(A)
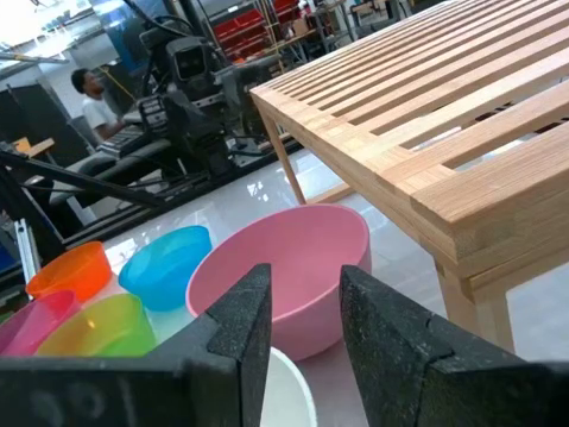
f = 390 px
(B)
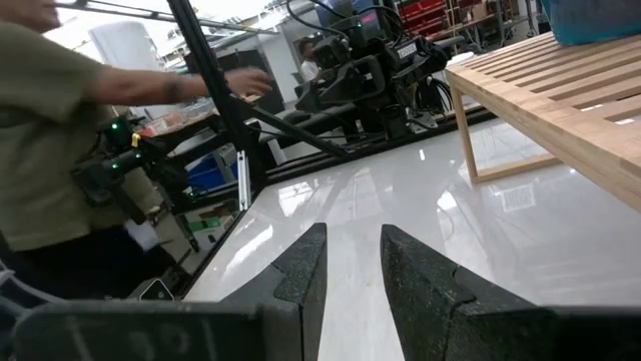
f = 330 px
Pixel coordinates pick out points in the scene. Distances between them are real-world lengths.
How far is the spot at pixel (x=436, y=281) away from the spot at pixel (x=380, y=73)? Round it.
about 2 ft
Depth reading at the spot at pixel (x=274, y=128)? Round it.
about 3 ft
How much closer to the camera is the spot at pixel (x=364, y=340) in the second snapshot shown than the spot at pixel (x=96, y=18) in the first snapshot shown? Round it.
11 ft
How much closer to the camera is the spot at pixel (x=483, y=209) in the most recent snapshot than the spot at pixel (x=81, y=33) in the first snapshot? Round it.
10 ft
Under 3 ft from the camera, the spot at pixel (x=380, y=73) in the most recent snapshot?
yes
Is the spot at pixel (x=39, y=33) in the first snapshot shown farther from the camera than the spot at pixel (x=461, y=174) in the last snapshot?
yes
